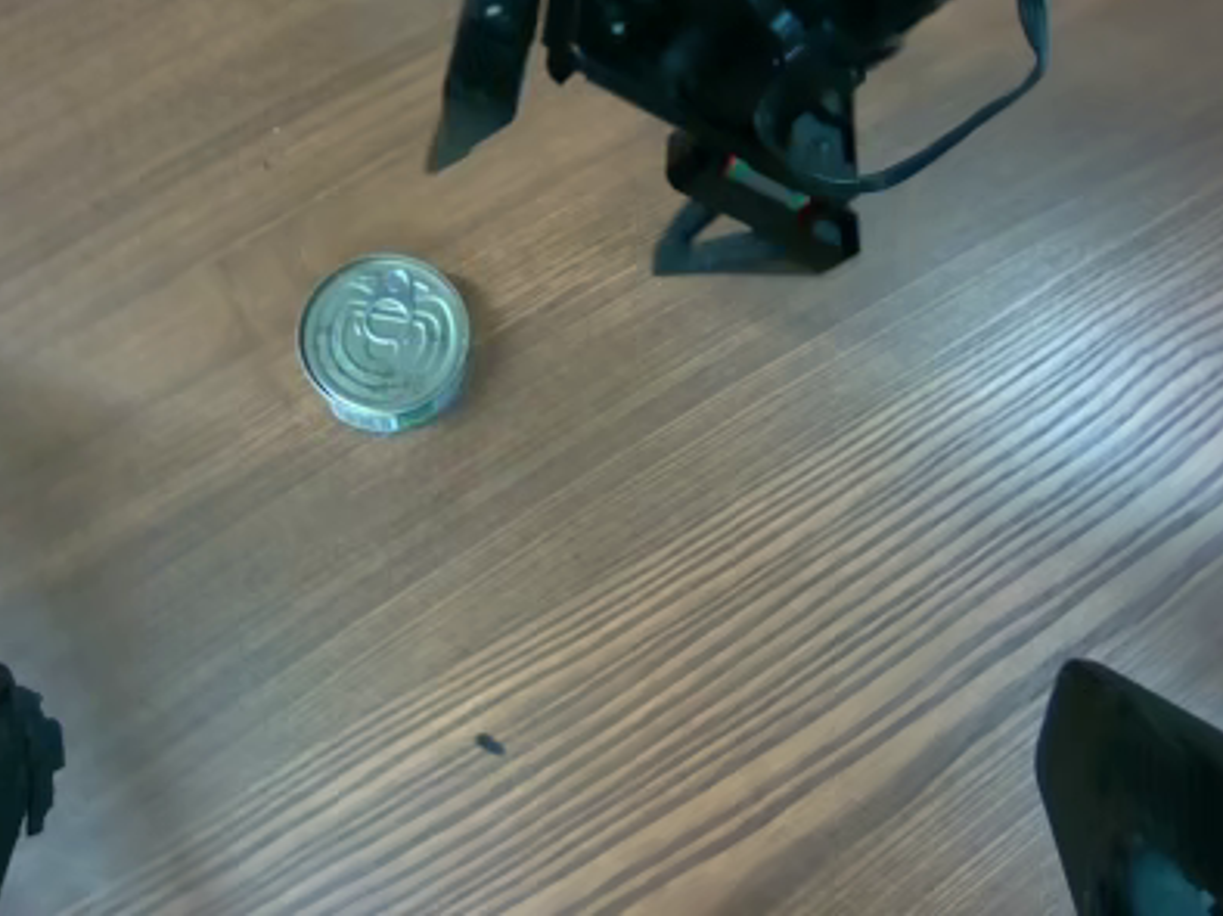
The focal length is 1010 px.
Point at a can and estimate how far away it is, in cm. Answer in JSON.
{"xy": [383, 336], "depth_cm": 44.3}
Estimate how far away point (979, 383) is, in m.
0.483
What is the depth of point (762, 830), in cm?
41.4
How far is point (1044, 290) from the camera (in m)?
0.500
